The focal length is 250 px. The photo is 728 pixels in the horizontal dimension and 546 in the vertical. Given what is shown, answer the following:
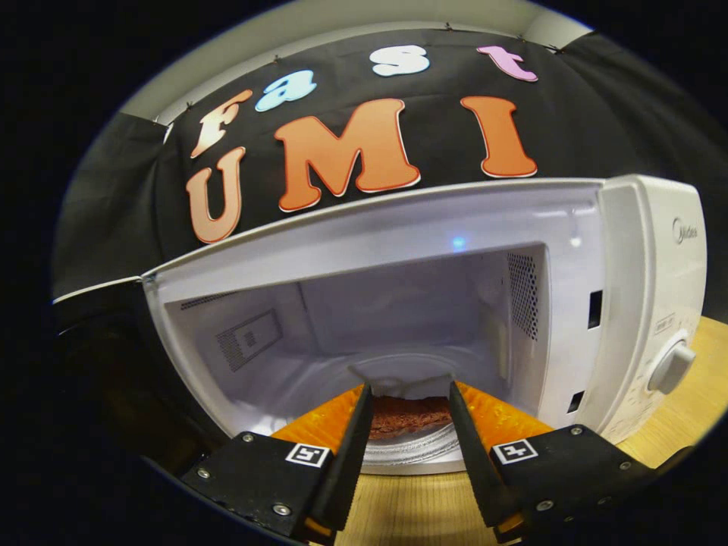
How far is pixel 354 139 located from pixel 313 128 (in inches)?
4.91

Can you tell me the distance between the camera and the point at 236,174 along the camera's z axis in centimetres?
53.8

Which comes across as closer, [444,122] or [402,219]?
[402,219]

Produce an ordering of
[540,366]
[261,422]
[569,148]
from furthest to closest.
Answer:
[569,148]
[261,422]
[540,366]

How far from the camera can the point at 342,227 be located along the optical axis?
10.3 cm

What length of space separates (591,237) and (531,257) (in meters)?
0.037

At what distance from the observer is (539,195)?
0.260ft

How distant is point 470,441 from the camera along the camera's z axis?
72mm

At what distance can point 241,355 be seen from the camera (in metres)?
0.230

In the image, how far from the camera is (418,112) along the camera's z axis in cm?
44.2

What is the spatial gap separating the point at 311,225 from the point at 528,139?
0.612m

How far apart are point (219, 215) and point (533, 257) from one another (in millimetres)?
697

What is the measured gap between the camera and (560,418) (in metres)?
0.093

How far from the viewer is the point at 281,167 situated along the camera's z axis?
523 mm

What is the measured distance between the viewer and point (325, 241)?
10.6 cm

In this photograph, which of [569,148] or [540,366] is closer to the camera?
[540,366]

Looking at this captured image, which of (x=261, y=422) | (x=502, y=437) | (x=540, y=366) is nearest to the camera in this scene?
(x=502, y=437)

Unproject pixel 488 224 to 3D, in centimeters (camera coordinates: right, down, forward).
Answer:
(5.1, -2.4, 8.9)

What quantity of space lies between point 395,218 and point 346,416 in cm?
11.5

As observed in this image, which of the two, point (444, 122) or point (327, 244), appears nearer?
point (327, 244)

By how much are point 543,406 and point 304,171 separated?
2.009ft

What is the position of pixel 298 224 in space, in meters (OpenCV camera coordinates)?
(-0.031, -0.026, 0.107)

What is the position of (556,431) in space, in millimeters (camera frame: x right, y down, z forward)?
(72, 73, 51)
